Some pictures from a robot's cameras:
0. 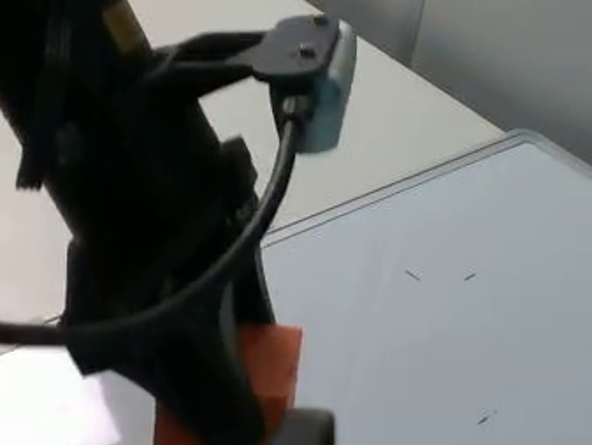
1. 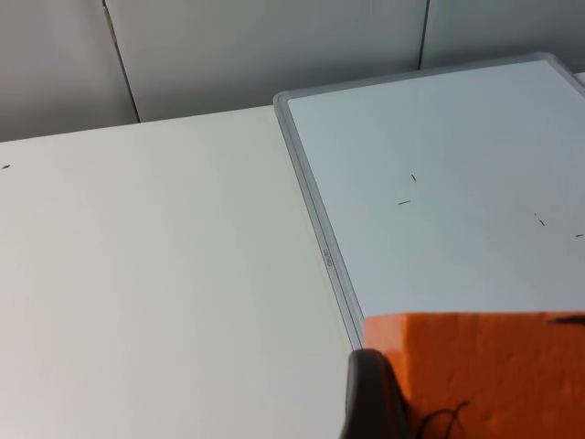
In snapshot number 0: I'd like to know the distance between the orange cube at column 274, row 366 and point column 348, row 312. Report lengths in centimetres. 27.4
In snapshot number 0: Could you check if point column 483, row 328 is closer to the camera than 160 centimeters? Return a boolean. True
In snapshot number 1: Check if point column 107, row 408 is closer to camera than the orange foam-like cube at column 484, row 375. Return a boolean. False
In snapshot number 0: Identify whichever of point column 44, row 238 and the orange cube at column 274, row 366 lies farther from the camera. point column 44, row 238
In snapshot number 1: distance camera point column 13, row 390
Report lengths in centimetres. 46.4
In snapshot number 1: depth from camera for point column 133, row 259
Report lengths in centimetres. 55.8
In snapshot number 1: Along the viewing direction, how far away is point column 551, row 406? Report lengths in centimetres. 10.4
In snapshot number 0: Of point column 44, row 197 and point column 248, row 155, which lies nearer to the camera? point column 248, row 155
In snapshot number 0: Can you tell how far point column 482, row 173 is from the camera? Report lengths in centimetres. 85.5
